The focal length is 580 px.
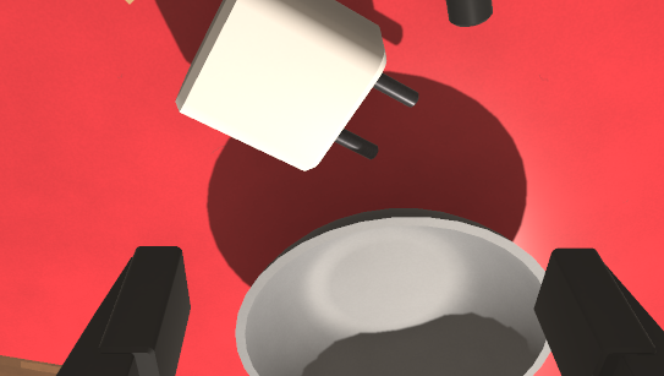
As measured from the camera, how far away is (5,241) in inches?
7.62

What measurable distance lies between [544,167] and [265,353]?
109 millimetres

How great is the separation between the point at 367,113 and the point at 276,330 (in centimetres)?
8.3

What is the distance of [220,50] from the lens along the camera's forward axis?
0.424ft

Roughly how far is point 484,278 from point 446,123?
0.196 ft

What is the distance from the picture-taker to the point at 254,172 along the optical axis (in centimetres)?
17.9

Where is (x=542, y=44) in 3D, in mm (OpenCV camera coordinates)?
(57, -39, 156)

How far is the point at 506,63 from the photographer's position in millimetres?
159

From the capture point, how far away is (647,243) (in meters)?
0.20

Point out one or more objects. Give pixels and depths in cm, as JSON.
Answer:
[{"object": "charger", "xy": [286, 67], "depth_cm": 13.2}, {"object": "bowl", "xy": [394, 321], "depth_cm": 21.5}]

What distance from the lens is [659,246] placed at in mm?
201

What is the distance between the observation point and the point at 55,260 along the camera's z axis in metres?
0.20

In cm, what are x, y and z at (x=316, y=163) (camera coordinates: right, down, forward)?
(-0.4, -0.6, 14.9)

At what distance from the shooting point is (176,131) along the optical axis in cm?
17.0
